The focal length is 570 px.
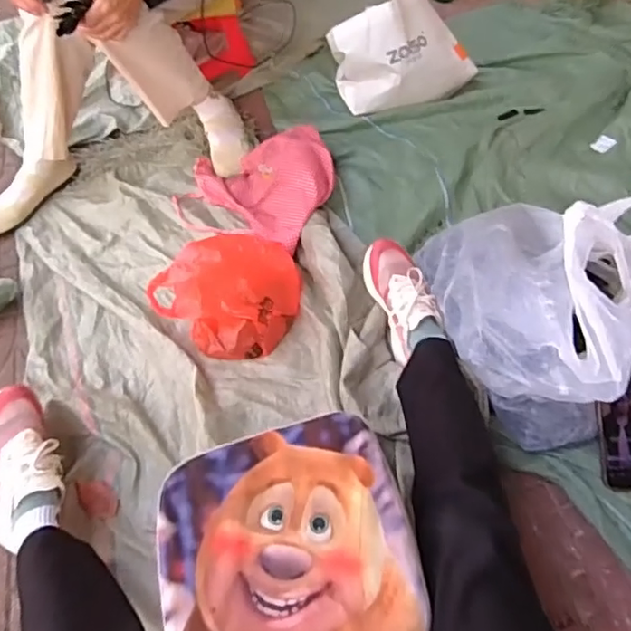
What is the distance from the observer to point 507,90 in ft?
4.371

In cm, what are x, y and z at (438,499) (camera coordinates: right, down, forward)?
(14.0, 19.9, 66.6)

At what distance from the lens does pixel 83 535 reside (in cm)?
92.3

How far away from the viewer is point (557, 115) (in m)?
1.267

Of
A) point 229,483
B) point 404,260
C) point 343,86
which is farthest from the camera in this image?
point 343,86

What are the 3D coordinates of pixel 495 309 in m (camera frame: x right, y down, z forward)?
(0.264, -0.017, 0.826)

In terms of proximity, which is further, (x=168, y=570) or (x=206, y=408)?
(x=206, y=408)

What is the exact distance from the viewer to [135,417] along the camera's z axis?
0.969 metres

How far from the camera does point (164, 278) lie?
1.002 m

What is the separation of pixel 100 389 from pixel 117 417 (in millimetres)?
92

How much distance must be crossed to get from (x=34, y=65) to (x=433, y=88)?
34.03 inches

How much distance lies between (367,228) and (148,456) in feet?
1.946

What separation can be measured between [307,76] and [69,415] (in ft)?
3.293

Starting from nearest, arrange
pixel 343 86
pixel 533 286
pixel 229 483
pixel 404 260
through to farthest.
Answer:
pixel 229 483 → pixel 533 286 → pixel 404 260 → pixel 343 86

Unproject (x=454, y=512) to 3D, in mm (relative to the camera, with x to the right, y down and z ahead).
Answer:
(150, 204, 635)

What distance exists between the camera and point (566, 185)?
3.957 ft

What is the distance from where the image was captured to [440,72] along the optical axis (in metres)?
1.277

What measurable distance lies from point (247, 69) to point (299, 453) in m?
1.182

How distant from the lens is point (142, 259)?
1204mm

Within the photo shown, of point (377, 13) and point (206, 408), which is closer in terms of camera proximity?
point (206, 408)

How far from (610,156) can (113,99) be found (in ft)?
4.206

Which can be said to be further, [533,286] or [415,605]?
[533,286]

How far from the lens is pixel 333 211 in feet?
3.941
